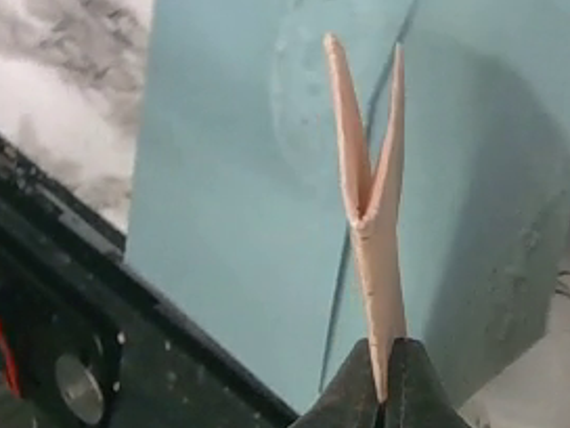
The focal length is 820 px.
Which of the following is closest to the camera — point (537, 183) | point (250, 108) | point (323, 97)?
point (537, 183)

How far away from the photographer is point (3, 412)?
420 millimetres

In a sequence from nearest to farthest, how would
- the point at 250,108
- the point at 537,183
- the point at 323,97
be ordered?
the point at 537,183
the point at 323,97
the point at 250,108

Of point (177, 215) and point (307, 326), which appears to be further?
point (177, 215)

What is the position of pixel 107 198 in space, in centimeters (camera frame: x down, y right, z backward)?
(-0.5, -6.1, -30.3)

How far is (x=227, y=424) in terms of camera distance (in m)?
0.30

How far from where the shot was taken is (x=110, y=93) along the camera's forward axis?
28.3 centimetres

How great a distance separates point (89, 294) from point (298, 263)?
12.6 cm

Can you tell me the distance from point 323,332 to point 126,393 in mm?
126

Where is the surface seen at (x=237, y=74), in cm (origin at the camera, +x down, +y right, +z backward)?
(-3.8, -1.2, -23.6)

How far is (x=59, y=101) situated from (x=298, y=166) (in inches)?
4.48

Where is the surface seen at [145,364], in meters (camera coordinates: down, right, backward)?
(0.057, -0.052, -0.324)

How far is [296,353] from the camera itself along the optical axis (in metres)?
0.26

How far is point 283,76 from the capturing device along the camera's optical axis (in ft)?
0.73

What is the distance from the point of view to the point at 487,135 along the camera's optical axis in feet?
0.59

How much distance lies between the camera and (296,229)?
0.24 m

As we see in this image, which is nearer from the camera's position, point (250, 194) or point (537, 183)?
point (537, 183)

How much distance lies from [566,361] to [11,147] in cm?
24.6

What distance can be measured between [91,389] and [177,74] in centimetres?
14.9

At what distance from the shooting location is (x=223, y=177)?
0.25 m

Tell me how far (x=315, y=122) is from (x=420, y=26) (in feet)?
0.15

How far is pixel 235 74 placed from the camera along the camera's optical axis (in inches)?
9.30

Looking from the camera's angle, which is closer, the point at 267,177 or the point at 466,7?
the point at 466,7
